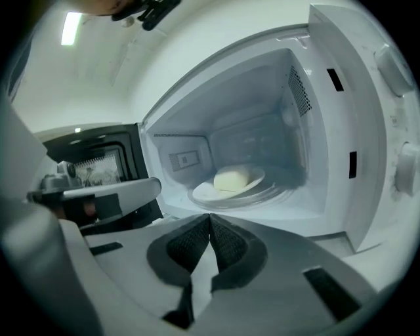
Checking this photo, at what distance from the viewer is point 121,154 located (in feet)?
0.550

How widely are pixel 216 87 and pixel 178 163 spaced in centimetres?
23.5

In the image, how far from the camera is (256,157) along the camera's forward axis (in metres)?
0.328

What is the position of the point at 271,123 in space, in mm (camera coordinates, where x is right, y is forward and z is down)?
(193, 268, -136)

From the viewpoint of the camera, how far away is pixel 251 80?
0.340 feet

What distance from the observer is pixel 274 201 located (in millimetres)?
126

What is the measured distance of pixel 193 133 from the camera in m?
0.331

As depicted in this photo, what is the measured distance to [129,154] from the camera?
0.582ft

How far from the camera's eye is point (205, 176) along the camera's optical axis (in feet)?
1.211

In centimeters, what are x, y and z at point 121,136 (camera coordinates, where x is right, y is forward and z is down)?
(-18.8, 16.4, -6.4)

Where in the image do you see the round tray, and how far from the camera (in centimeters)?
(286, 187), 14.7 centimeters

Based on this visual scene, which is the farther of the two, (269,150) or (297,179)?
(269,150)

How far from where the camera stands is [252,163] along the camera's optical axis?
13.51 inches

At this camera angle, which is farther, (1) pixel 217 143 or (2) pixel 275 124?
(1) pixel 217 143

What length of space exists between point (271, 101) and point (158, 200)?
1.147 feet

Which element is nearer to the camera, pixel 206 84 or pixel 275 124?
pixel 206 84

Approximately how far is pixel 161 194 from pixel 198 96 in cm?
21.4

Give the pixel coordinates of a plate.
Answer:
[203,192]

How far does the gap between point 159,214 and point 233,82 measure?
0.291m
